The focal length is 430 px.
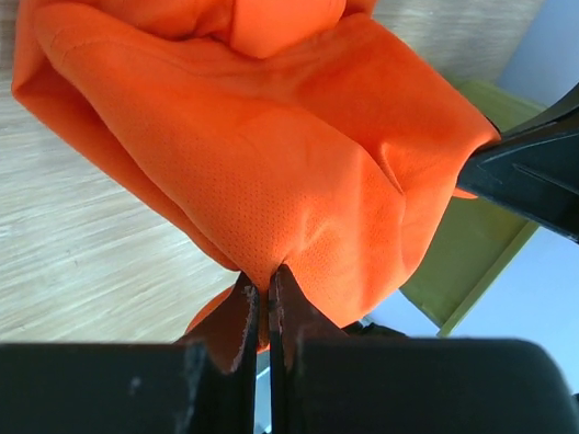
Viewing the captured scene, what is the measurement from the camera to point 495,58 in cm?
57.6

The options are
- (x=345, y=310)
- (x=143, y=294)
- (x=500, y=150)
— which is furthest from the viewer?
(x=143, y=294)

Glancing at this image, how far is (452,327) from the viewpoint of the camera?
0.443 meters

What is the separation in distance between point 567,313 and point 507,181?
62.2 centimetres

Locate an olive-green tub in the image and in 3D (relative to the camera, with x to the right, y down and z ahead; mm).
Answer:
(478, 243), at (183, 26, 422)

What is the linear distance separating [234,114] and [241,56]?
0.067 m

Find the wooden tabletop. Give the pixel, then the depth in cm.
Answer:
(24, 238), 20.3 cm

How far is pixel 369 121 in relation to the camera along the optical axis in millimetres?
208

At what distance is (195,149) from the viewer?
126mm

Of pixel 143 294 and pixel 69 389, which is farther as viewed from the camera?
pixel 143 294

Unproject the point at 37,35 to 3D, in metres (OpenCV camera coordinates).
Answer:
(-0.080, -0.057, 0.131)

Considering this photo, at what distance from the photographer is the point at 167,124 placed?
127 mm

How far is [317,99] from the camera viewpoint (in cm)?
21.4

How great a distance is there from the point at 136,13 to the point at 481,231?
14.59 inches

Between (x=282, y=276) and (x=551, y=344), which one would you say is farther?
(x=551, y=344)

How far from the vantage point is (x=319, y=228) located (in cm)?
14.6

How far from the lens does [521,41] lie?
25.87 inches

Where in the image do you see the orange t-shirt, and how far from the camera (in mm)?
(253, 128), 139 mm

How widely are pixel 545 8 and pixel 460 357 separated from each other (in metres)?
0.761

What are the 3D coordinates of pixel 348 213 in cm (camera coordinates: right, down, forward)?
(2.2, -0.1, 16.0)
